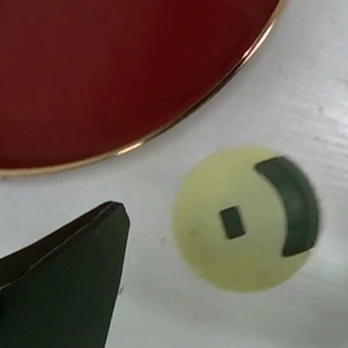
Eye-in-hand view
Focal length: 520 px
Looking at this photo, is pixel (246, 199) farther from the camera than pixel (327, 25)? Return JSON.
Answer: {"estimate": false}
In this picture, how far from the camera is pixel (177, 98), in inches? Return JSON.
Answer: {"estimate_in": 10.6}
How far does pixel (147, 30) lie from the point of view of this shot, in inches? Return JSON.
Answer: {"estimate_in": 11.1}
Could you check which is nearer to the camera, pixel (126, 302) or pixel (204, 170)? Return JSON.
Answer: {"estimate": "pixel (204, 170)"}
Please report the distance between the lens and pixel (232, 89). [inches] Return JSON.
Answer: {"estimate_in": 10.7}
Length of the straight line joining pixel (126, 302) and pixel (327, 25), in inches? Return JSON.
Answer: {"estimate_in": 7.1}
